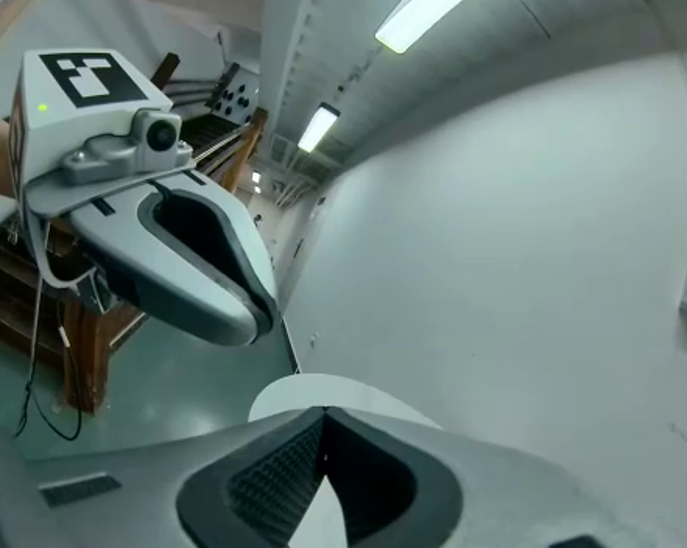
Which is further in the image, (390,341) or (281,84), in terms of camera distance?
(281,84)

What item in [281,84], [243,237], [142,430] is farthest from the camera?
[281,84]

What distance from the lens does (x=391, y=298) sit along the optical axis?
128.1cm

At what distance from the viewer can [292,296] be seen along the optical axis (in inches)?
130.71

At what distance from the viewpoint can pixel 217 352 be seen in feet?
6.205

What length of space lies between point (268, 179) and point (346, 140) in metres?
2.175

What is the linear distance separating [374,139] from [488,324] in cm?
273.2

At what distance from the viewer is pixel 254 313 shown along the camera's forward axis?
92 mm

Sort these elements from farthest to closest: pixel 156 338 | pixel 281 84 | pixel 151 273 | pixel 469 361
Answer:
1. pixel 281 84
2. pixel 156 338
3. pixel 469 361
4. pixel 151 273

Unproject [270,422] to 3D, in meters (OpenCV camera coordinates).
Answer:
(-0.028, 0.059, 0.079)

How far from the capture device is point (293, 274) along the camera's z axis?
146.97 inches

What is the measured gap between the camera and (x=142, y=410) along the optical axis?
0.938m

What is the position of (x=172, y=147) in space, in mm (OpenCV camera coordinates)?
(-99, -78, 111)

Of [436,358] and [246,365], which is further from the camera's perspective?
[246,365]

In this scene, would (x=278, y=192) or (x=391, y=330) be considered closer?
(x=391, y=330)

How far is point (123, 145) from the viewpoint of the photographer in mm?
89

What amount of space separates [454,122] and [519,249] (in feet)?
3.643

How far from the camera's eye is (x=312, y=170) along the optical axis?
451.6 cm

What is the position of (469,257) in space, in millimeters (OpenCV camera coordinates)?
(512, -72, 906)

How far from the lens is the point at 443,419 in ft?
2.279

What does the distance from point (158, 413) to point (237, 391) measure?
62.6 centimetres

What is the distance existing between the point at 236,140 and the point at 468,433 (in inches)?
122.07

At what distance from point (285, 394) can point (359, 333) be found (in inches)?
37.97
